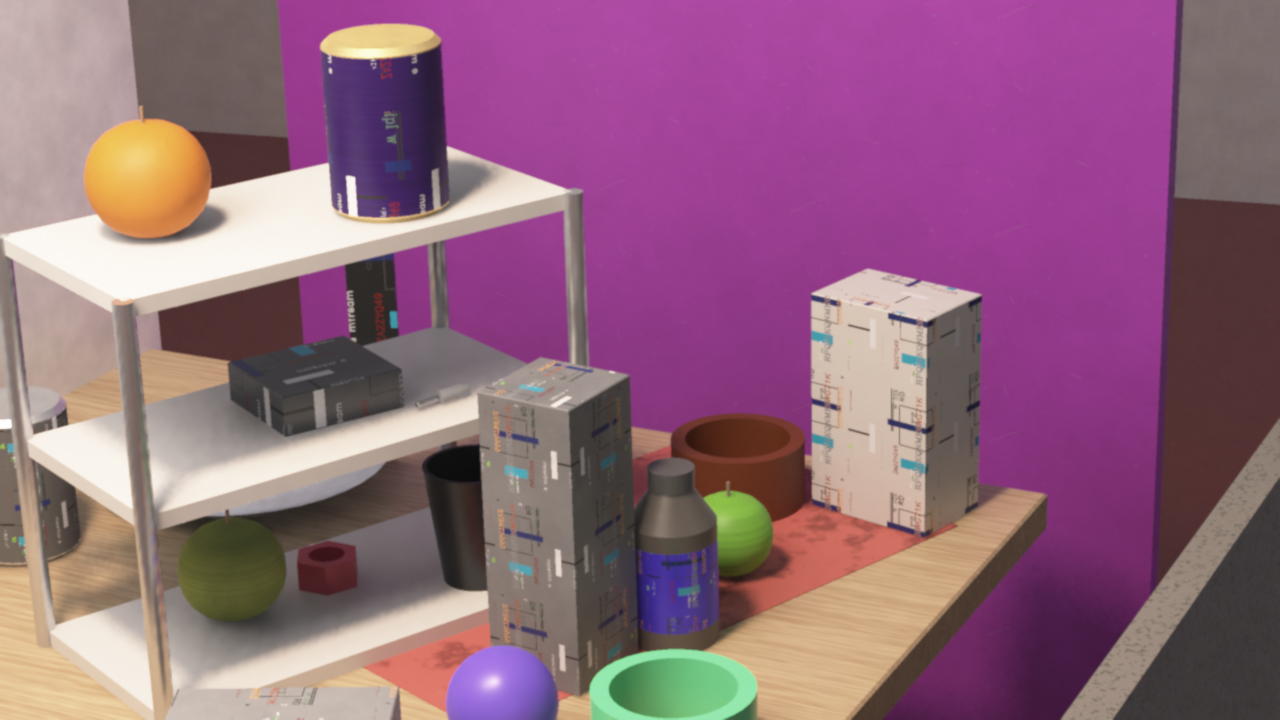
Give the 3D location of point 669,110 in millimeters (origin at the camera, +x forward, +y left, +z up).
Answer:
(2228, -25, 212)

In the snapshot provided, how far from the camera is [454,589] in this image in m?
1.750

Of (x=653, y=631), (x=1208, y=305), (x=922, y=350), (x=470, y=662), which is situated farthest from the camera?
(x=1208, y=305)

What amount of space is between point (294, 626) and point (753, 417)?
400 millimetres

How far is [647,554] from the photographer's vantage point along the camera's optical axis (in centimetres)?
165.4

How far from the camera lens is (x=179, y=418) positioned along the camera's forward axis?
1.689 metres

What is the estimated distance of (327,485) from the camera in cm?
193.5

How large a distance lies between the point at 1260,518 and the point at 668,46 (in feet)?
3.231

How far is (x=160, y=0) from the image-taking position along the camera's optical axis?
5.735m

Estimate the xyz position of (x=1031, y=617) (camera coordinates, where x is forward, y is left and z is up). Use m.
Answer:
(2.228, -0.332, -0.218)

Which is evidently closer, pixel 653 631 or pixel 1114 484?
pixel 653 631

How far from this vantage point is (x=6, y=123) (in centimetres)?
203.4

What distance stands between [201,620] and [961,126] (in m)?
0.762

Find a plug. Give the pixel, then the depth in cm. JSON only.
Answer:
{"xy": [446, 395], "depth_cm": 169.6}

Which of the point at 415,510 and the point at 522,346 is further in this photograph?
the point at 522,346

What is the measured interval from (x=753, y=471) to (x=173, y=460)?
43.1cm

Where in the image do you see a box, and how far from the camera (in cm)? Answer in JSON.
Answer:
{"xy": [315, 385], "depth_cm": 166.1}

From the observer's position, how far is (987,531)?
6.041 ft

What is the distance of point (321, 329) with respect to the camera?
2474 millimetres
